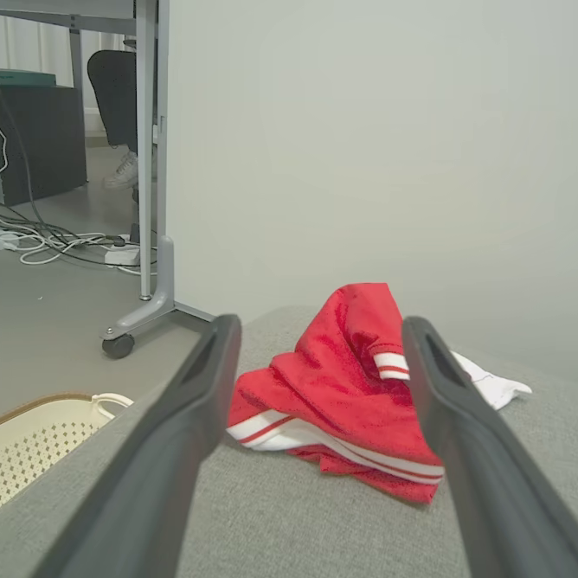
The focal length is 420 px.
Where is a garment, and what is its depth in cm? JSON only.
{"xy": [335, 397], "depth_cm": 28.4}
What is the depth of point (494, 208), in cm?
71.9
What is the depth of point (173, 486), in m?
0.066
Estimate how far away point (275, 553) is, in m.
0.236
